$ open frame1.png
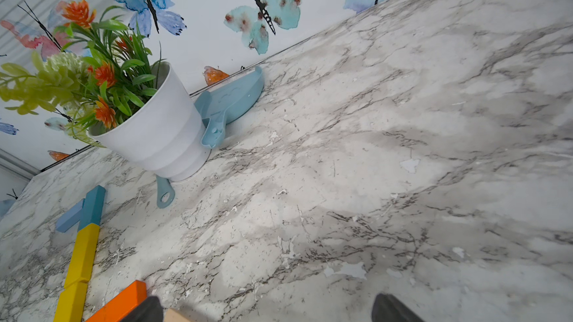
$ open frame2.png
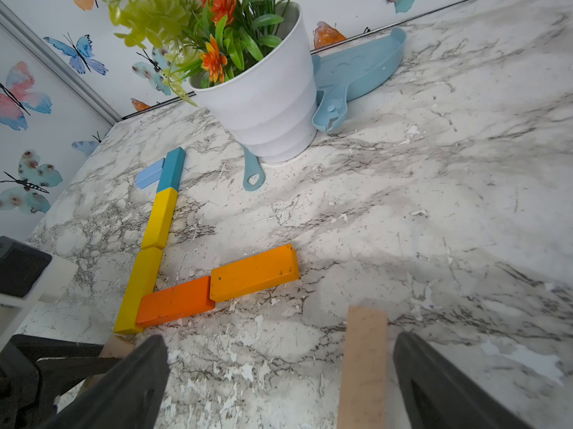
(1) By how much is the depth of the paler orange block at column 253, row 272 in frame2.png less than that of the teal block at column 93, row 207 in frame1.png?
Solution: 6.3 in.
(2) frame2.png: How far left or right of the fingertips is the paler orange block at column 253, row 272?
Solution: 0.9 in left.
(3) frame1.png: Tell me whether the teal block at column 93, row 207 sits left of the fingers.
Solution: Yes.
